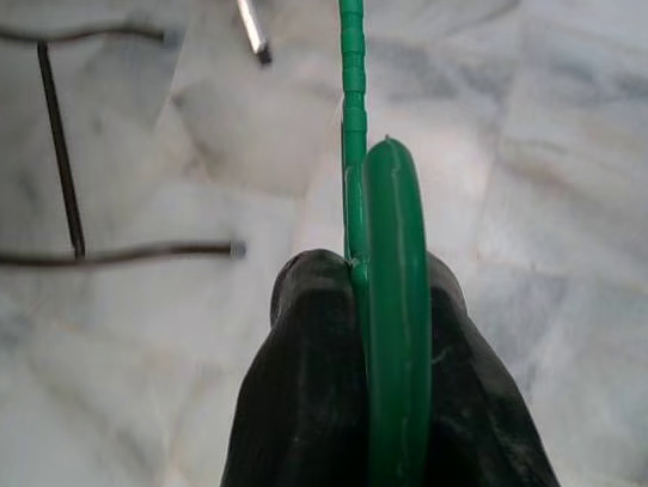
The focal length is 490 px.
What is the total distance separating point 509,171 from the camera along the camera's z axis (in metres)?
0.734

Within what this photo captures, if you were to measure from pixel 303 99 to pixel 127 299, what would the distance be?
1.476 ft

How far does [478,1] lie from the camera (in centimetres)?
85.0

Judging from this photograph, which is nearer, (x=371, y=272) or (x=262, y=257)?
(x=371, y=272)

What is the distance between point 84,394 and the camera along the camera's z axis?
2.529ft

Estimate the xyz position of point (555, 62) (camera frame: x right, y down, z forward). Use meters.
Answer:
(0.385, -0.301, 0.793)

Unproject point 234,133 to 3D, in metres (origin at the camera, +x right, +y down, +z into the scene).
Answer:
(-0.156, -0.192, 0.843)

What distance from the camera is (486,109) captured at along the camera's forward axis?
2.558 ft

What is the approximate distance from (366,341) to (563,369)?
670mm

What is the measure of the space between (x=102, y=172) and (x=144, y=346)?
1.062ft

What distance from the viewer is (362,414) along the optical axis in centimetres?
5.9

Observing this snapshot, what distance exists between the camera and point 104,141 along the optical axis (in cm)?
88.0

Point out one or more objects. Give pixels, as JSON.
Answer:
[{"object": "green hanger", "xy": [395, 314]}]

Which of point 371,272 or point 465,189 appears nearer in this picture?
point 371,272

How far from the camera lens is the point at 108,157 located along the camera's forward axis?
87.0cm

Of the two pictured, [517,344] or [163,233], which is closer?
[517,344]

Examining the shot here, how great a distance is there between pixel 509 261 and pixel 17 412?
81.6 cm

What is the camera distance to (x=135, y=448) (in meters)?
0.721
